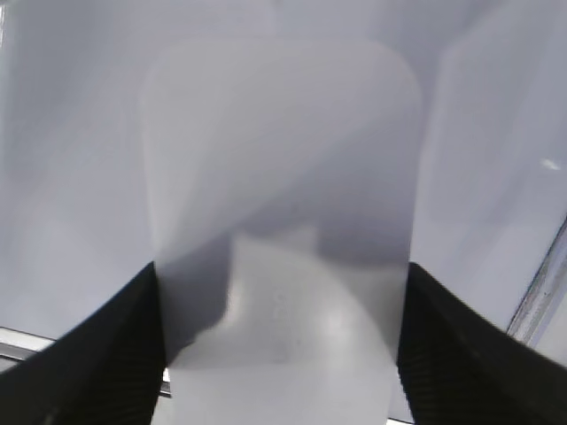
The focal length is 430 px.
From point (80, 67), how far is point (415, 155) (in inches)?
6.55

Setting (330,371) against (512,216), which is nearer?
(330,371)

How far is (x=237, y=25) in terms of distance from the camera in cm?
20.1

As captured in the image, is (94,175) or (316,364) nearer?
(316,364)

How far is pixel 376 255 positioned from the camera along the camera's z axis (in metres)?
0.102

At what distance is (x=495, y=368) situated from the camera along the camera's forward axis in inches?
2.78

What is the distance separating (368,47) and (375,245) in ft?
0.428

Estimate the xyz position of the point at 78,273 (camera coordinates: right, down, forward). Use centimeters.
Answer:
(-11.3, 4.2, 23.9)

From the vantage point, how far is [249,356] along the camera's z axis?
0.356 feet

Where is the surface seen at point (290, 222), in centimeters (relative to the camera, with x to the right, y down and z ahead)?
(0.1, 0.6, 9.8)

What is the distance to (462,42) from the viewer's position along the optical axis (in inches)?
7.96

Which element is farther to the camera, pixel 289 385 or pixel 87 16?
pixel 87 16

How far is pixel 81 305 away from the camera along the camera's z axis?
9.65 inches

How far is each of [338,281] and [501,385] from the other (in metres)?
0.043

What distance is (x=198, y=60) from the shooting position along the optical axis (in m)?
0.089

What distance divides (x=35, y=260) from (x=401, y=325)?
207 millimetres

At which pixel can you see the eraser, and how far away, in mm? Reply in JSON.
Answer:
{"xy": [284, 177], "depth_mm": 95}

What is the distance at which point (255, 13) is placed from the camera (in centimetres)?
19.9
